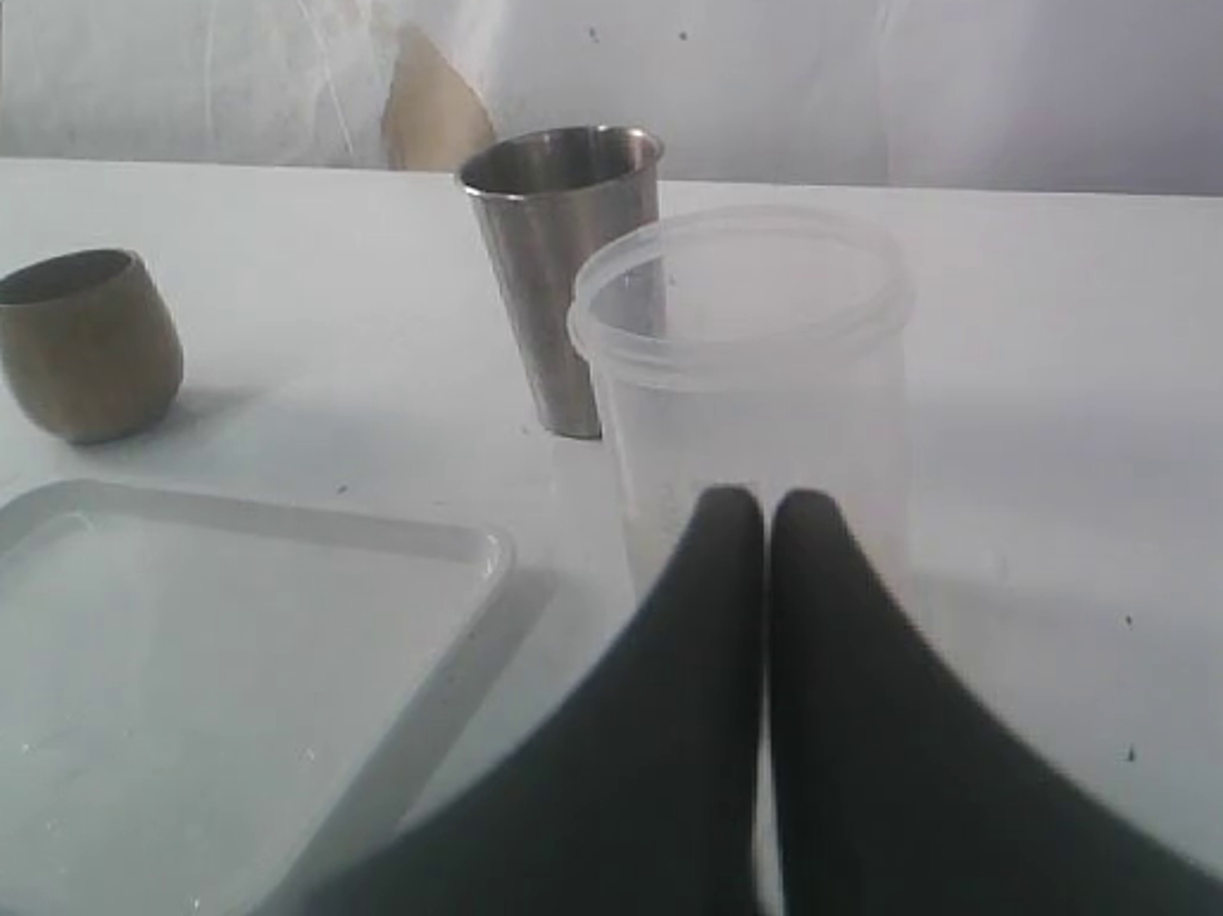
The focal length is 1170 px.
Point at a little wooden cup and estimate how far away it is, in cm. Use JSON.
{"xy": [86, 343], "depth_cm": 55.2}
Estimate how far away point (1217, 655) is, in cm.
37.6
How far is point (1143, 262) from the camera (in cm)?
65.5
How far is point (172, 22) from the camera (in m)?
0.996
